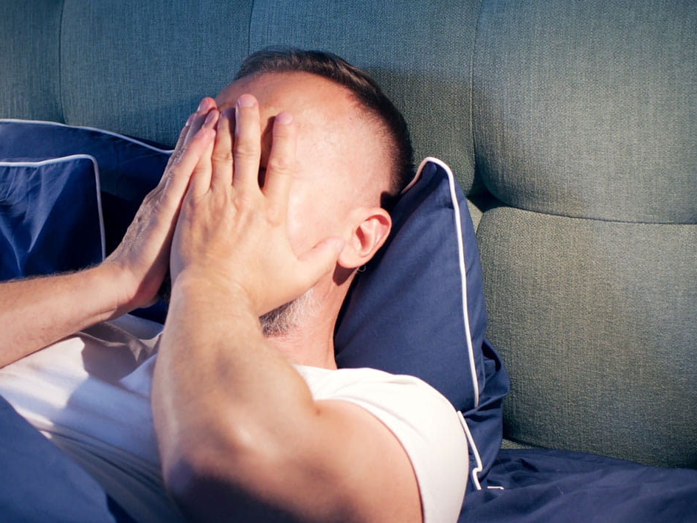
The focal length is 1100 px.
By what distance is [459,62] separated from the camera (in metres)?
1.32

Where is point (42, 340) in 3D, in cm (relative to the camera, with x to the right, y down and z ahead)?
(-35, 9, 122)

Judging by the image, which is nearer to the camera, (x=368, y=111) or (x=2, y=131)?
(x=368, y=111)

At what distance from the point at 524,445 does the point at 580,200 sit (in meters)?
0.31

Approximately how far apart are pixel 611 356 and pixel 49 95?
94 cm

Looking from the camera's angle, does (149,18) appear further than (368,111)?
Yes

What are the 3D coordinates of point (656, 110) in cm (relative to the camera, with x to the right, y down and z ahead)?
(32, -16, 119)

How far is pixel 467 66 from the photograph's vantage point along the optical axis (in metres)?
1.31

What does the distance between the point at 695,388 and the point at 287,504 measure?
51 cm

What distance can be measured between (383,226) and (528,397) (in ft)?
0.87

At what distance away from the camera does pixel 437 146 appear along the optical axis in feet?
4.45

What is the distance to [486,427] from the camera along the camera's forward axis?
4.15 ft

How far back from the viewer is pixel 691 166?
118cm

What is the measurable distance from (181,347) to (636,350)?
0.50 meters

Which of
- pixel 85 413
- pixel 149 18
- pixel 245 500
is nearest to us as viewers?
pixel 245 500

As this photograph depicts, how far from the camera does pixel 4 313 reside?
122 centimetres

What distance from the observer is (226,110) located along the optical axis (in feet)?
4.24

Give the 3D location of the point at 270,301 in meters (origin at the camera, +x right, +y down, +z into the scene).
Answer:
(-0.09, 0.04, 1.22)

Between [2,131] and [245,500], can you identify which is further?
[2,131]

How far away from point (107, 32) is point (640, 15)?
0.77m

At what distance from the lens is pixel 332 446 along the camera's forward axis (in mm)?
947

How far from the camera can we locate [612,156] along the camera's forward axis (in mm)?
1215

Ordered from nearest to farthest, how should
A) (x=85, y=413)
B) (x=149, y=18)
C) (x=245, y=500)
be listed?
(x=245, y=500), (x=85, y=413), (x=149, y=18)
